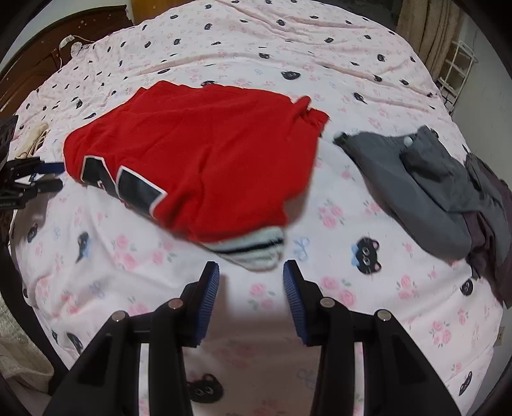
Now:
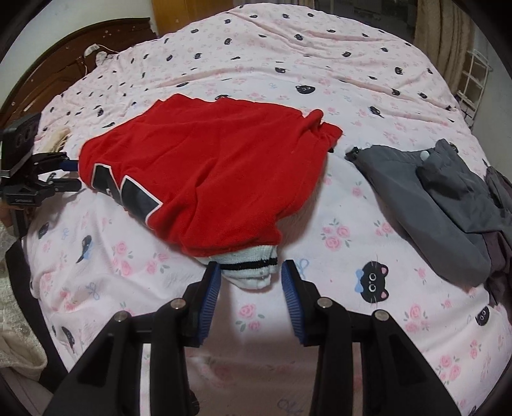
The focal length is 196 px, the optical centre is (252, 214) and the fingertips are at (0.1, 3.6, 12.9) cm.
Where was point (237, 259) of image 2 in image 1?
[248, 241]
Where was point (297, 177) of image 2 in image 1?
[294, 162]
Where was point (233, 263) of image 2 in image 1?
[243, 246]
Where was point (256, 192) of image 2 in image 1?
[259, 177]
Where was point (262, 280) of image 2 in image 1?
[271, 259]
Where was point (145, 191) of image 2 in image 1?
[146, 181]
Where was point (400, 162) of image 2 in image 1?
[386, 148]
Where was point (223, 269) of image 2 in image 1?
[234, 253]
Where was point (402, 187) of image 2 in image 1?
[388, 171]
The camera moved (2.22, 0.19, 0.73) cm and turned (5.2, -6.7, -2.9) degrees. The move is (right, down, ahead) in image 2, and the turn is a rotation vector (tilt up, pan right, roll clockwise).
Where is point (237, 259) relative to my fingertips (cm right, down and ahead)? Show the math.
In image 1: (248, 241)
Lens distortion: small
With the camera's turn undone = (248, 241) rotated by (-5.2, 6.7, 2.9) degrees = (269, 260)
Shift in x = 269 - 237 = 32 px
Pixels from centre = 269 - 252 = 17 px
Depth = (focal length * move right - pixels from centre * move ahead) / shift = (196 * 2.22 - 17 * 0.73) / 32 = (435.12 - 12.41) / 32 = 422.71 / 32 = 13.2 cm
Right of the camera = (x - centre x) * depth / focal length = (237 - 252) * 13.2 / 196 = -1.0 cm
Down from the camera = (y - centre y) * depth / focal length = (259 - 214) * 13.2 / 196 = 3.0 cm
Offset = (right, down, depth) - fingertips = (-1.0, 3.0, 13.2) - (0.1, 3.6, 12.9) = (-1.1, -0.6, 0.3) cm
Would closing now pinch that exact spot? yes
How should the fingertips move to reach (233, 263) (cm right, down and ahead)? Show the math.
In image 1: (243, 246)
Lens distortion: small
With the camera's turn undone = (243, 246) rotated by (-5.2, 6.7, 2.9) degrees = (264, 265)
Shift in x = 264 - 233 = 31 px
Pixels from centre = 264 - 252 = 12 px
Depth = (focal length * move right - pixels from centre * move ahead) / shift = (196 * 2.22 - 12 * 0.73) / 31 = (435.12 - 8.76) / 31 = 426.36 / 31 = 13.8 cm
Right of the camera = (x - centre x) * depth / focal length = (233 - 252) * 13.8 / 196 = -1.3 cm
Down from the camera = (y - centre y) * depth / focal length = (263 - 214) * 13.8 / 196 = 3.5 cm
Offset = (right, down, depth) - fingertips = (-1.3, 3.5, 13.8) - (0.1, 3.6, 12.9) = (-1.4, -0.1, 0.9) cm
Would closing now pinch that exact spot? maybe
